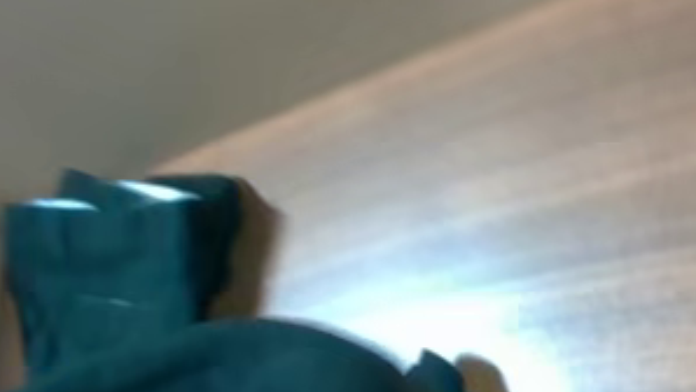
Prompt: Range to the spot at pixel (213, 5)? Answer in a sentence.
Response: I'd say 25.2 in.

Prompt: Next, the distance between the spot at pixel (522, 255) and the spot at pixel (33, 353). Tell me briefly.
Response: About 21.0 in apart.

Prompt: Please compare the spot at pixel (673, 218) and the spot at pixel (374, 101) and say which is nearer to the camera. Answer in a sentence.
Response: The spot at pixel (673, 218) is closest.

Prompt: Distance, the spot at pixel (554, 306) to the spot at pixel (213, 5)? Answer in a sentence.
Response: I get 14.2 in.

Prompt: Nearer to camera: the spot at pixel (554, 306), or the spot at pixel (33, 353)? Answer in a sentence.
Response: The spot at pixel (554, 306) is closer to the camera.

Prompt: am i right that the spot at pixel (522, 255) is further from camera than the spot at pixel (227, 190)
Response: no

